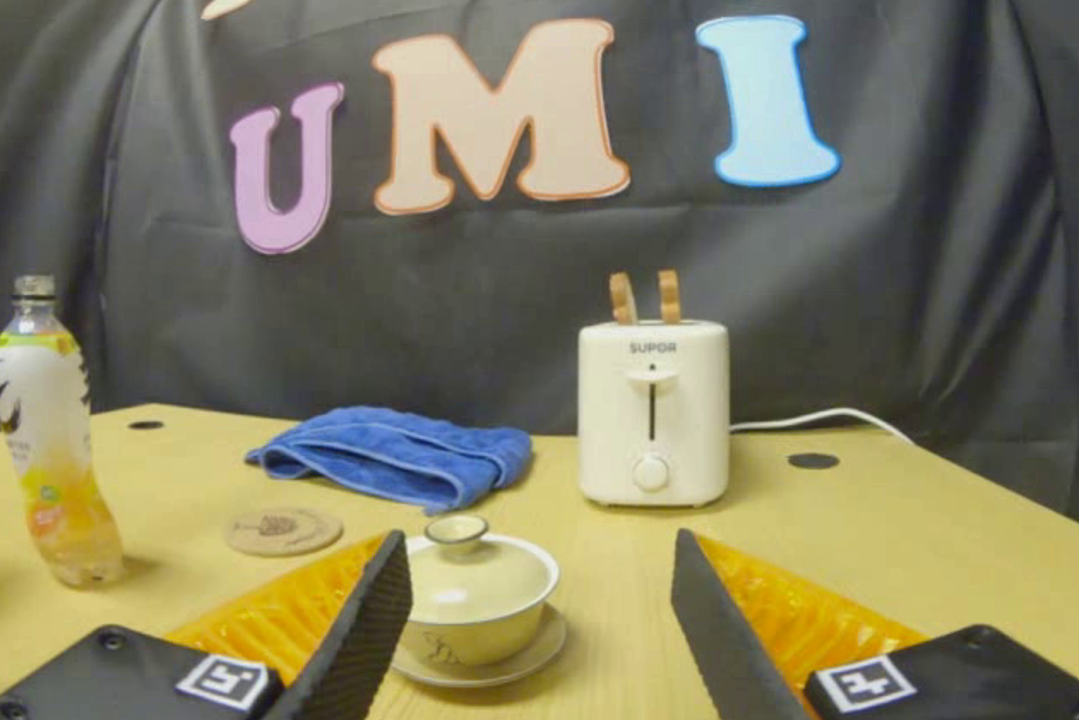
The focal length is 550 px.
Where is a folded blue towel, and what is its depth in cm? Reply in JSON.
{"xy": [396, 455], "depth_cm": 53.5}
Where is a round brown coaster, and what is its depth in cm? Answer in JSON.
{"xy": [285, 530], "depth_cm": 39.1}
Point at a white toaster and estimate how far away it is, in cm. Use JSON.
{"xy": [653, 431], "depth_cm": 47.0}
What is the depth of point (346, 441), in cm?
55.5
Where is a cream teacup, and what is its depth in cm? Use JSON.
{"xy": [476, 580], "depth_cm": 22.2}
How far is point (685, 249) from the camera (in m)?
0.802
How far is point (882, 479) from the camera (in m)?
0.508
